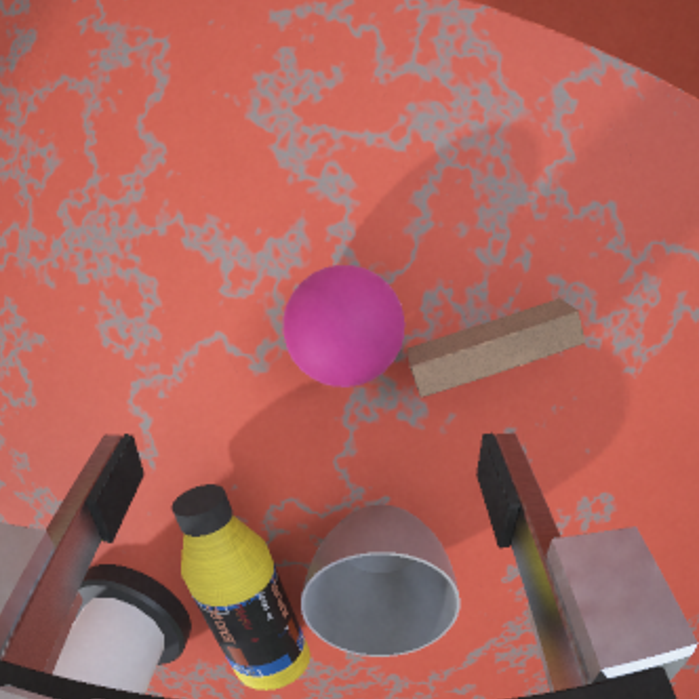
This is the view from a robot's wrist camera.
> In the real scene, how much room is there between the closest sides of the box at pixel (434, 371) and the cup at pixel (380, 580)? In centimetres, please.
roughly 6.6 cm
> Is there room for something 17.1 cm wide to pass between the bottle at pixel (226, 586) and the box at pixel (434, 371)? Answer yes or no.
no
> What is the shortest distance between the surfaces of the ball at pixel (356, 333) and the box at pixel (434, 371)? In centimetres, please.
roughly 0.8 cm
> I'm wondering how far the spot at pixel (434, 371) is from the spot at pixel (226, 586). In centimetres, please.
roughly 15.2 cm
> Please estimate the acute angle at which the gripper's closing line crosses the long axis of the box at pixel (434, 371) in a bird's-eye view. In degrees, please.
roughly 19°
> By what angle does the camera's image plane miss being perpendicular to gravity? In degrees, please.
roughly 19°
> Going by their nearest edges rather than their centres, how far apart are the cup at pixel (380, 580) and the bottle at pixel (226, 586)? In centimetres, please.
roughly 2.2 cm
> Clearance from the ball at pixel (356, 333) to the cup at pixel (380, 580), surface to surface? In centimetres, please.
roughly 7.3 cm
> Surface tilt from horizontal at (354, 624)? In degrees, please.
roughly 83°
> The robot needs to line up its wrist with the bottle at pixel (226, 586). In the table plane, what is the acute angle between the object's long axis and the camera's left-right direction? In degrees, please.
roughly 77°
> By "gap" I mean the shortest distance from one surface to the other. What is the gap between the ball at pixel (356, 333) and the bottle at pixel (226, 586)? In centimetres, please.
roughly 8.5 cm
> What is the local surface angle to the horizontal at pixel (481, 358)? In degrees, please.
roughly 1°
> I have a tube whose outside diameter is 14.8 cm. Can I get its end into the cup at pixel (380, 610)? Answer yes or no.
no
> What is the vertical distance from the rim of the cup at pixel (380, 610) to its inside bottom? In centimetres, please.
roughly 5.5 cm
